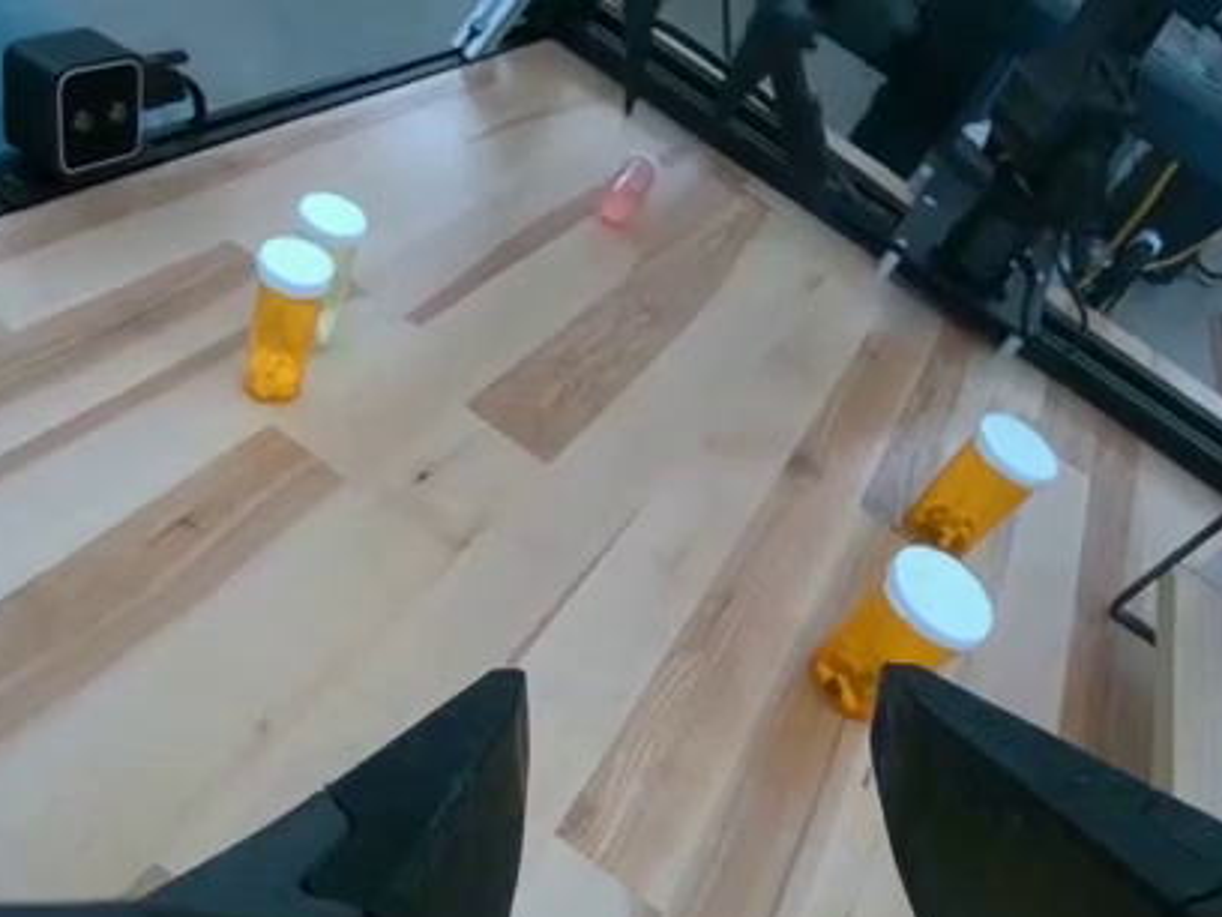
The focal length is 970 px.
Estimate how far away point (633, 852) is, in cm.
32.3
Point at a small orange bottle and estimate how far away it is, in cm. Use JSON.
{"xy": [917, 624], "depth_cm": 35.9}
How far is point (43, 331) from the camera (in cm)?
36.0
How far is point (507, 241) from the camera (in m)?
0.53
